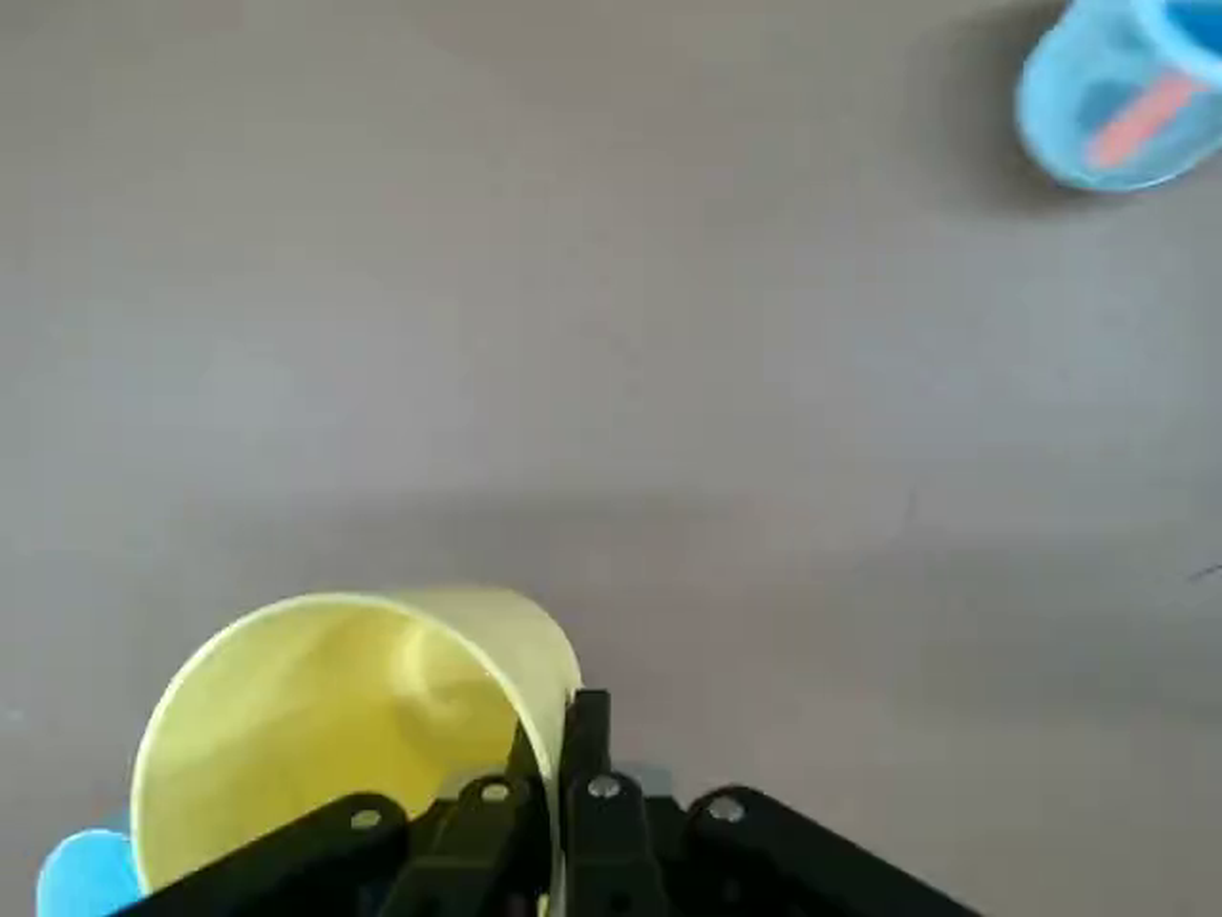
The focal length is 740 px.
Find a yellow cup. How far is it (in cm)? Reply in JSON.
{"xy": [319, 698], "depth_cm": 17.5}
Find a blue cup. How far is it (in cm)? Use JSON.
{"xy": [1121, 85], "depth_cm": 24.6}
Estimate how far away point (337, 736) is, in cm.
17.6
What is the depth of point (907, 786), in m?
0.34
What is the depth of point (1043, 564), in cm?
32.0
